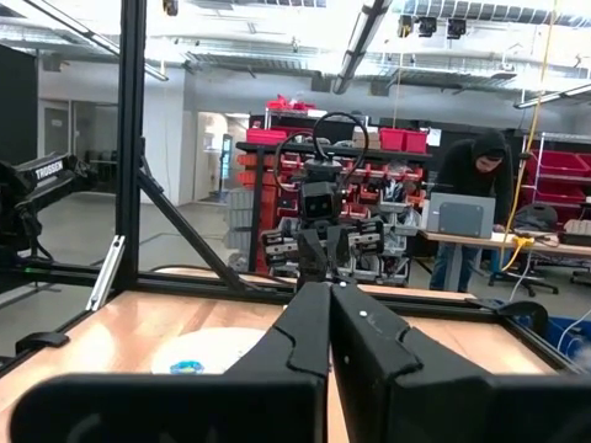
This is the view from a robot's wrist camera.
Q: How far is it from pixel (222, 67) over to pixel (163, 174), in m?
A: Measured point to point, pixel (222, 67) and pixel (163, 174) are 1.47 m apart.
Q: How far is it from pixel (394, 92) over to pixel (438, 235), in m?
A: Measured point to point, pixel (394, 92) and pixel (438, 235) are 3.08 m apart.
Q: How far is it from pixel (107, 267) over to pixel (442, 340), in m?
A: Measured point to point, pixel (107, 267) and pixel (442, 340) are 0.59 m apart.
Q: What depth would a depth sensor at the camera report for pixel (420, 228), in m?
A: Pixel (420, 228) appears at a camera distance of 2.21 m.
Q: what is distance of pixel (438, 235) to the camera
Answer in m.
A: Along the camera's viewing axis, pixel (438, 235) is 2.18 m out.
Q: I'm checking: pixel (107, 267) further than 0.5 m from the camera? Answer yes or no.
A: yes
